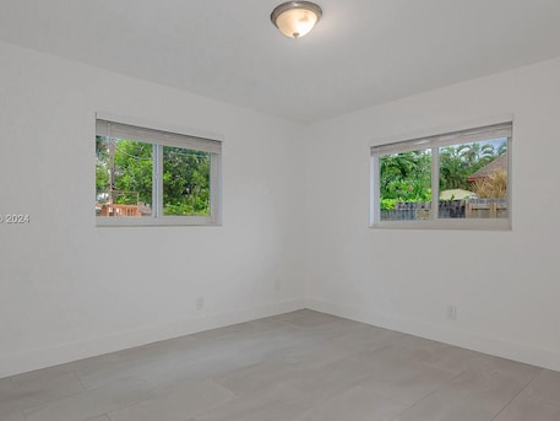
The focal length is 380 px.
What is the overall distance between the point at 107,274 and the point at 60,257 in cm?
40

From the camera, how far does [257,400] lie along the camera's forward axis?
2385 millimetres

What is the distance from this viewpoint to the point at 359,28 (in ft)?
8.58

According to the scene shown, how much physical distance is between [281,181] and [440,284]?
85.0 inches

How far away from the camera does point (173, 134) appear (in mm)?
3744

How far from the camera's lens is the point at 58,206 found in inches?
117

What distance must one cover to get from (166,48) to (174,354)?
8.08ft

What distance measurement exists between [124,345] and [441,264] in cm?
302

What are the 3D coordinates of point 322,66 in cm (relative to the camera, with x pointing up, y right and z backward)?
(120, 35, -324)

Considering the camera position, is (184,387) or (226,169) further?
(226,169)

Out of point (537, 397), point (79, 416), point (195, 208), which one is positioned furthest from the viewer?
point (195, 208)

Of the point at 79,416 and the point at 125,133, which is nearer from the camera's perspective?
the point at 79,416

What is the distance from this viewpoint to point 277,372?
9.32ft

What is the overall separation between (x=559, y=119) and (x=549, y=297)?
4.54 feet

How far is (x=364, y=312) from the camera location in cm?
428

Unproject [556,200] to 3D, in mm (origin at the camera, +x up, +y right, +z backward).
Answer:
(73, 2143, -3055)

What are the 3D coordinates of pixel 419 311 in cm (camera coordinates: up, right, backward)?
(-100, 138, -383)

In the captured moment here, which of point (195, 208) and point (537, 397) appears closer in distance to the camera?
point (537, 397)

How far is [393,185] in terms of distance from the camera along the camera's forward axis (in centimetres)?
426

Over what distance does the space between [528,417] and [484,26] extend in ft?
7.99

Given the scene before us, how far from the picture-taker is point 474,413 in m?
2.28

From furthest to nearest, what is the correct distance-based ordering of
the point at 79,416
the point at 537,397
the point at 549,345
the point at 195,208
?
the point at 195,208 → the point at 549,345 → the point at 537,397 → the point at 79,416

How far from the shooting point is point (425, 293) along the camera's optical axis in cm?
379
